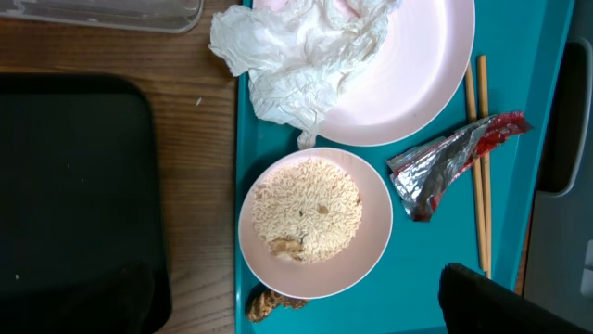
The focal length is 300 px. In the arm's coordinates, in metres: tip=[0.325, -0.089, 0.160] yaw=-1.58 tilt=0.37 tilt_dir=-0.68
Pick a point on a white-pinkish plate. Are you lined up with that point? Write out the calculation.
White-pinkish plate: at (398, 96)
Going straight down, the gripper lands at: (250, 176)
Gap right in the image ≈ 0.130 m
Gap up in the image ≈ 0.067 m
Image right, in the arm's axes = (cos(yaw), sin(yaw)) = (cos(-1.58), sin(-1.58)) = (-0.009, -1.000)
Image up, in the arm's axes = (-sin(yaw), cos(yaw)) = (1.000, -0.009)
Move = gap right · image right + gap up · image up = 0.130 · (-0.009, -1.000) + 0.067 · (1.000, -0.009) = (0.066, -0.131) m
New position = tip + move = (0.325, -0.089) + (0.066, -0.131) = (0.391, -0.220) m
Distance to move = √(0.066² + (-0.131)²) = 0.147 m
Lined up (within 0.02 m)? 0.147 ≥ 0.02, so no
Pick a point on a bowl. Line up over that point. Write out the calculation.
Bowl: at (318, 279)
Going straight down, the gripper lands at: (250, 176)
Gap right in the image ≈ 0.052 m
Gap up in the image ≈ -0.085 m
Image right, in the arm's axes = (cos(yaw), sin(yaw)) = (cos(-1.58), sin(-1.58)) = (-0.009, -1.000)
Image up, in the arm's axes = (-sin(yaw), cos(yaw)) = (1.000, -0.009)
Move = gap right · image right + gap up · image up = 0.052 · (-0.009, -1.000) + (-0.085) · (1.000, -0.009) = (-0.085, -0.051) m
New position = tip + move = (0.325, -0.089) + (-0.085, -0.051) = (0.240, -0.140) m
Distance to move = √((-0.085)² + (-0.051)²) = 0.099 m
Already lined up (within 0.02 m)? 0.099 ≥ 0.02, so no
